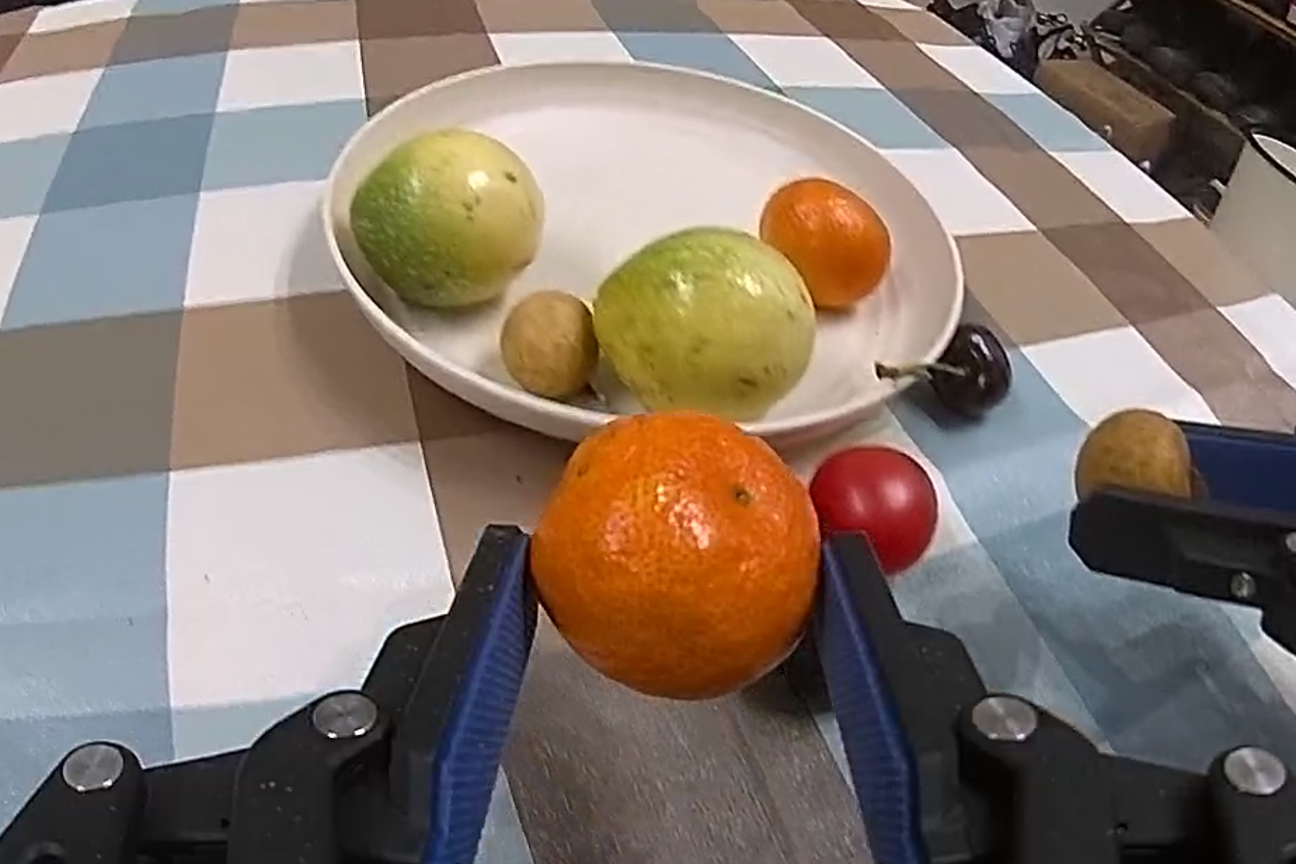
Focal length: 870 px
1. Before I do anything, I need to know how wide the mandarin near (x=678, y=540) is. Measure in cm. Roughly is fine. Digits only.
4
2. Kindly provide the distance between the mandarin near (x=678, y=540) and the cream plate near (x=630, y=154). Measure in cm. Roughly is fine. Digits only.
26
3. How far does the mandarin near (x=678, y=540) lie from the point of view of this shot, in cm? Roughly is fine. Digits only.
11
